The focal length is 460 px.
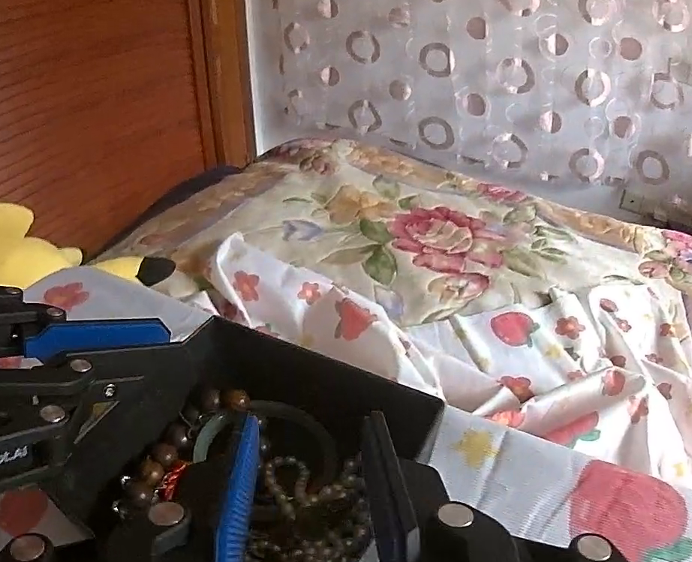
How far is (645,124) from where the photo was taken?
4.820 ft

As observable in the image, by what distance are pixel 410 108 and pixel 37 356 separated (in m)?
1.95

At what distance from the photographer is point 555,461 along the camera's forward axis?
8.68 inches

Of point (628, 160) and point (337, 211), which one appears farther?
point (628, 160)

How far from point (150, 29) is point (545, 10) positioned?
4.574ft

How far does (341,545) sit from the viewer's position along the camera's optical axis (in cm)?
16.9

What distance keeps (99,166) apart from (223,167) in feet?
1.34

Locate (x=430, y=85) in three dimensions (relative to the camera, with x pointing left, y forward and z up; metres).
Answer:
(-0.361, 1.796, 0.820)

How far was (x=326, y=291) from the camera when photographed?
0.71 m

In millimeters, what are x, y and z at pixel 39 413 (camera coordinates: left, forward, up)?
(80, 99, -34)

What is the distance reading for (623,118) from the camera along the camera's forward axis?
1.50 meters

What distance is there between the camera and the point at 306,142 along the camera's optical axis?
4.275 feet

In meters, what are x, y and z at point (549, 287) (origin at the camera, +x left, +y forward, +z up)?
(-0.391, 0.831, -0.007)

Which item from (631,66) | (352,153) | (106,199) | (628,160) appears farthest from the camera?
(628,160)

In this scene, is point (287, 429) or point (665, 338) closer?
point (287, 429)

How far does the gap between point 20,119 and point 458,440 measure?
0.91 m

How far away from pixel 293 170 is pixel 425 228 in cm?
40.0

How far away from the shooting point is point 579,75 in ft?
4.93

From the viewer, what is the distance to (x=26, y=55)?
0.65 m

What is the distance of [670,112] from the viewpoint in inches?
54.64

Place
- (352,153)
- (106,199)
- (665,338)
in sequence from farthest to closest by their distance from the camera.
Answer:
(352,153), (106,199), (665,338)

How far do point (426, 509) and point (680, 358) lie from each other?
0.79 metres

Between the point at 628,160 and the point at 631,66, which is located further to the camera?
the point at 628,160
